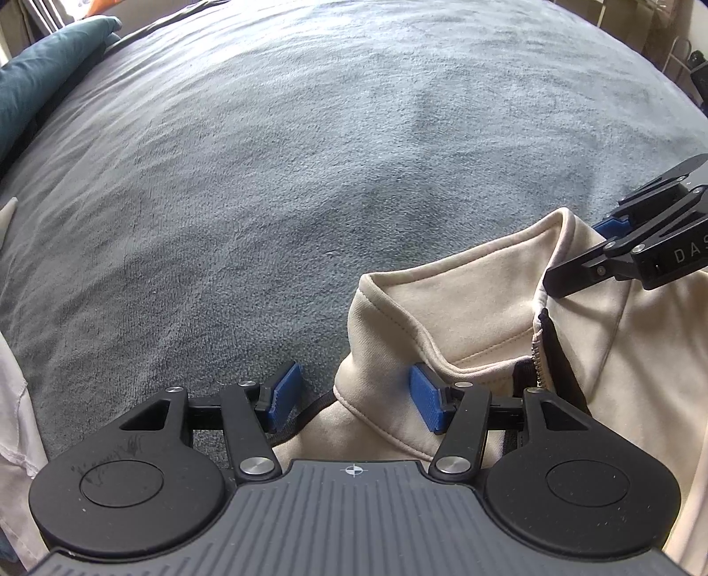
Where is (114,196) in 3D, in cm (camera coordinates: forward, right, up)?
(23.4, -22.0, 8.8)

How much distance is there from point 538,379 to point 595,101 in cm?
36.1

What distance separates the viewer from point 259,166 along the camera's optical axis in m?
0.23

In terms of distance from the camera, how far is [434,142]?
229 mm

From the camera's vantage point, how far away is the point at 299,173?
221mm

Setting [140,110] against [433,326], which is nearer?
[433,326]

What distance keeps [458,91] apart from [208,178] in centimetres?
23.5

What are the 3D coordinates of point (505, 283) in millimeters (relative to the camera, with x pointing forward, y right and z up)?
(171, 81, 6)

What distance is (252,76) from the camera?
0.30 meters

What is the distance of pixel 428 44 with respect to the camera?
12.38 inches

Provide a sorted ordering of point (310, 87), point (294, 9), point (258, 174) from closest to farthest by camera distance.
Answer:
point (258, 174) → point (310, 87) → point (294, 9)

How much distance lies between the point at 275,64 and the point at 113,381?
0.35m

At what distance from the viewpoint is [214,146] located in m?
0.24

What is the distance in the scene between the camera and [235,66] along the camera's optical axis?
31.5cm

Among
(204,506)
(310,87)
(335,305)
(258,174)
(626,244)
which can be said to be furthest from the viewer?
(310,87)

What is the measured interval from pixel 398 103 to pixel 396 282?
17.6cm

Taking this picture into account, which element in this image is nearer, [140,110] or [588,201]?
[588,201]

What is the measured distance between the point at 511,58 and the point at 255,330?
419 mm

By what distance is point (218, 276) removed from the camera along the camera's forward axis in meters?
0.19

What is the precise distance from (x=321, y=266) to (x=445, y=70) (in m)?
0.26

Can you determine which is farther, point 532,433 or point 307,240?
point 307,240

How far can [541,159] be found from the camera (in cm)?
22.1

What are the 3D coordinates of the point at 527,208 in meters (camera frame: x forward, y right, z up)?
(0.200, 0.114, 0.057)
